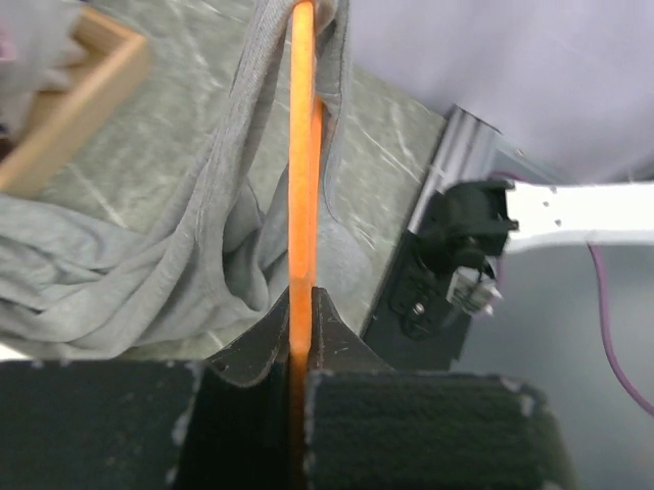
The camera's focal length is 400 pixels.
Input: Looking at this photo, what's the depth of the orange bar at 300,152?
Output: About 9.8 centimeters.
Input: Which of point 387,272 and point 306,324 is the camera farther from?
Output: The farther one is point 387,272.
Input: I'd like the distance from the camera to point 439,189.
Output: The camera is 59.7 centimeters from point 439,189.
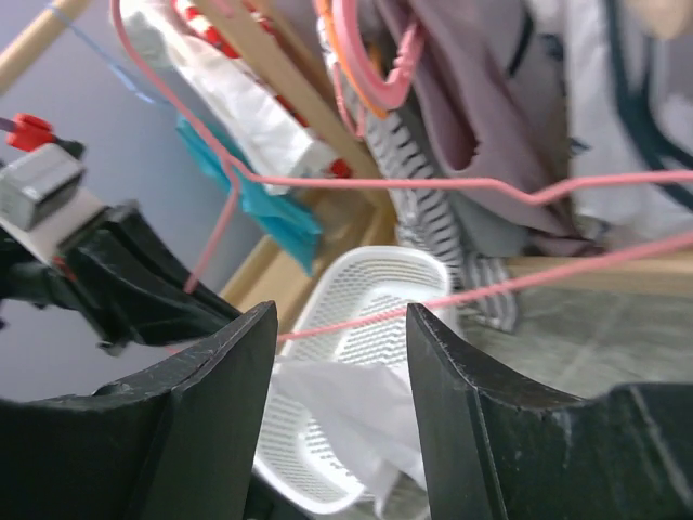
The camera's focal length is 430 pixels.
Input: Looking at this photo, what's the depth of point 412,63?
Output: About 29.2 centimeters.
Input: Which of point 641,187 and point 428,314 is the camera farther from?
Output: The farther one is point 641,187.
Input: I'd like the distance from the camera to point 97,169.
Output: The camera is 77.0 centimeters from point 97,169.
